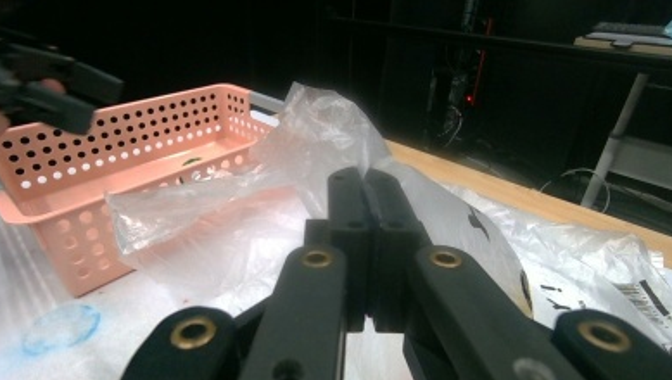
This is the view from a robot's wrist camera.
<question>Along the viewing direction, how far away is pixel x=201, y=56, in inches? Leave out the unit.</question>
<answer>49.8</answer>
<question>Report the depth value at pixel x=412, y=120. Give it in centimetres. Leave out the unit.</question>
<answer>170.4</answer>
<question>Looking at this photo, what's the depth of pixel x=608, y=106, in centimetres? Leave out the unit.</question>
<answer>140.2</answer>
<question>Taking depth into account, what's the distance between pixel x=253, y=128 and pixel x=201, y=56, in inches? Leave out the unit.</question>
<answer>35.6</answer>
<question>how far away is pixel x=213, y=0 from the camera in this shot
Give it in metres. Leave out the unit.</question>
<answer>1.242</answer>
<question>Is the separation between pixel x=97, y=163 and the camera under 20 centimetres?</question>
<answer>nope</answer>
